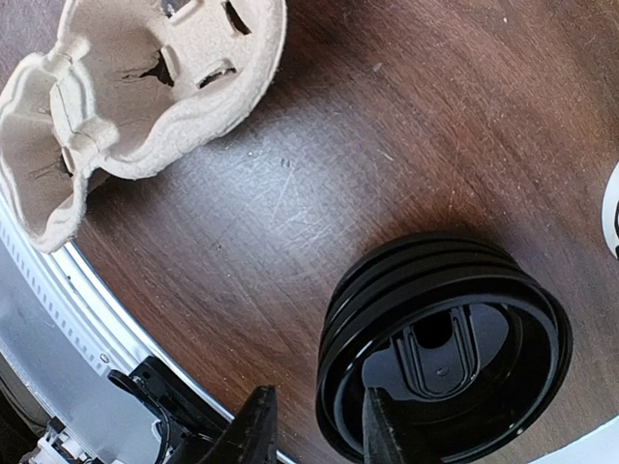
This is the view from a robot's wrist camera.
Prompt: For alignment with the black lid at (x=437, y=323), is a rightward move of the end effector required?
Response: Yes

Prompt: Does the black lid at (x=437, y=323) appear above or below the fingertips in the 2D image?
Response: Above

